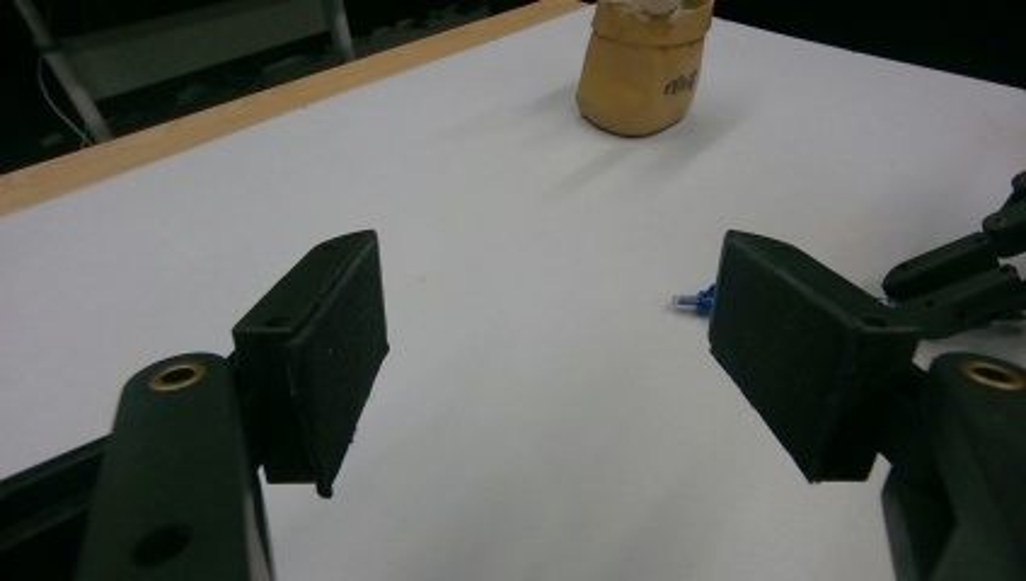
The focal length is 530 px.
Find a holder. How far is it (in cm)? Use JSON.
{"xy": [642, 73], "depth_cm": 32.5}
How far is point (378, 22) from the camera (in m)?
2.246
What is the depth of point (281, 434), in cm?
7.7
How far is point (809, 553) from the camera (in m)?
0.164
